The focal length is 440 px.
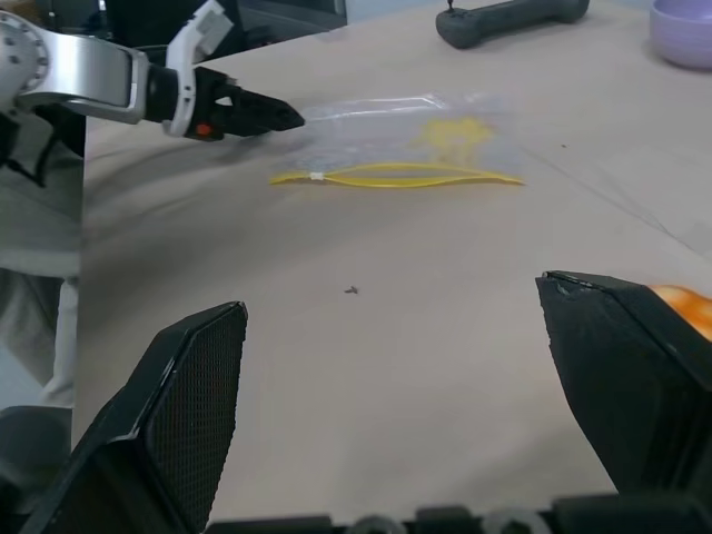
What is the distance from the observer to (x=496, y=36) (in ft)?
2.055

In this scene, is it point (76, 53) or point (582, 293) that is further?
point (76, 53)

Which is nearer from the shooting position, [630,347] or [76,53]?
[630,347]

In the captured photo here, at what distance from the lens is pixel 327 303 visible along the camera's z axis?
285 mm

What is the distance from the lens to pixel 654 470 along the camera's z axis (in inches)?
2.48

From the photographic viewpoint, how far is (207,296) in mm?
300

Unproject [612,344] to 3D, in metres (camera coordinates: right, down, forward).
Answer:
(0.043, 0.013, 0.071)

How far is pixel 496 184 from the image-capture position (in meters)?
0.361

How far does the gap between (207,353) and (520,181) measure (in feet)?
1.106

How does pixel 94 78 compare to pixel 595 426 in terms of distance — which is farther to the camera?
pixel 94 78

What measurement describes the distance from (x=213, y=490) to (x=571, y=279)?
0.078 metres

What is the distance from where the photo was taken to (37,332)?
0.863 m

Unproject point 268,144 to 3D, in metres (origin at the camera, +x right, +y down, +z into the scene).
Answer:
(-0.086, -0.126, 0.446)

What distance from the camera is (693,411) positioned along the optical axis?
2.37 inches

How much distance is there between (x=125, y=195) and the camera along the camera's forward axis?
403 mm

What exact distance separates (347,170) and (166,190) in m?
0.169

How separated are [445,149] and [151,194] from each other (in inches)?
10.83

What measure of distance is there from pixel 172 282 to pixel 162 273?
15mm

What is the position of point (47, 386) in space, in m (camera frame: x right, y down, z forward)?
(-0.613, 0.240, 0.864)

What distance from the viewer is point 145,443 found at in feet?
0.190

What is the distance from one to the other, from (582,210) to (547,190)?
0.107 feet
